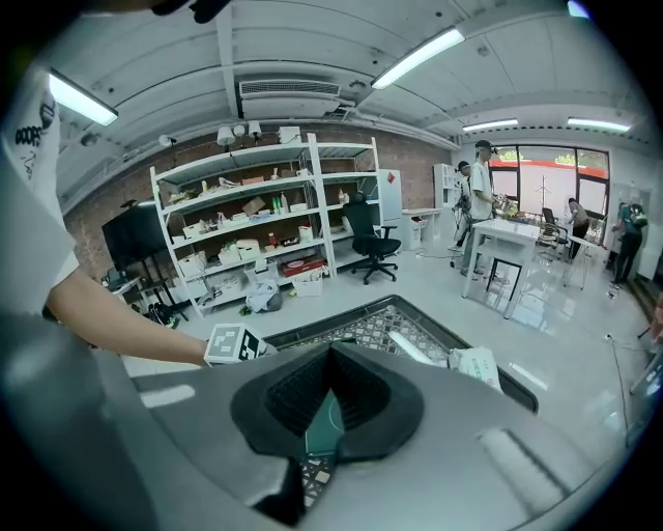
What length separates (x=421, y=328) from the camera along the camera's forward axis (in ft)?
1.493

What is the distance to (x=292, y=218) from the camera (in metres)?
2.396

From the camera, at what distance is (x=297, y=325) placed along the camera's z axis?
4.935ft

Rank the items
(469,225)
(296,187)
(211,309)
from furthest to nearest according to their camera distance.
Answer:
(296,187) → (211,309) → (469,225)

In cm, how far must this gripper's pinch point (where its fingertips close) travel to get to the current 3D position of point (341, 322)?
48.1

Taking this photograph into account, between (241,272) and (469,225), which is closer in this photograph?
(469,225)

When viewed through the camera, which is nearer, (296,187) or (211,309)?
(211,309)

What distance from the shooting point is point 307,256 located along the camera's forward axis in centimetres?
260.3

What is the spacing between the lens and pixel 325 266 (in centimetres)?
231.8

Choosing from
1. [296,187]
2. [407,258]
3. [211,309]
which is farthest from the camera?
[407,258]

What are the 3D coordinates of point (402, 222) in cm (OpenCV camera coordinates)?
(141.4, -86.1, 292.2)

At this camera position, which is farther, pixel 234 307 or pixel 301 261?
pixel 301 261

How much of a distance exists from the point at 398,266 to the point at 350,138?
2.421 m

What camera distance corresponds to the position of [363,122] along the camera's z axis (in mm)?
2136

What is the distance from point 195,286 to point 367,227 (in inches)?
97.85

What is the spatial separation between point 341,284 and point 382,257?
71.7cm

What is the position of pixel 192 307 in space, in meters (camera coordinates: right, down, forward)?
(-2.185, 0.658, 1.923)

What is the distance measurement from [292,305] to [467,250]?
2.308m

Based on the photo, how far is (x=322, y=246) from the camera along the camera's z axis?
267.8 cm

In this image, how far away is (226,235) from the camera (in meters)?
2.041

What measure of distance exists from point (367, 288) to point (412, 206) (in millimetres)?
2784

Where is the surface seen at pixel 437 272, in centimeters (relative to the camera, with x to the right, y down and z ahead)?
(155.1, 10.0, 204.1)

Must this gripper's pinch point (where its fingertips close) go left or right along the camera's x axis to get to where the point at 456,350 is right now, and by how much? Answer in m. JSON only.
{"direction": "right", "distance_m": 0.326}

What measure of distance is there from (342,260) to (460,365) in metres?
2.183

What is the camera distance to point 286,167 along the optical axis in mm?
2128

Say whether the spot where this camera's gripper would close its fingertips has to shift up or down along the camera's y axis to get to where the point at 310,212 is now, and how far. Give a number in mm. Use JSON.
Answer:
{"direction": "up", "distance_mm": 747}

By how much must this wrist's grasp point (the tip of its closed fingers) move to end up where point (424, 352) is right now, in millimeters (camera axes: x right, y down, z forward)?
(270, 194, 268)
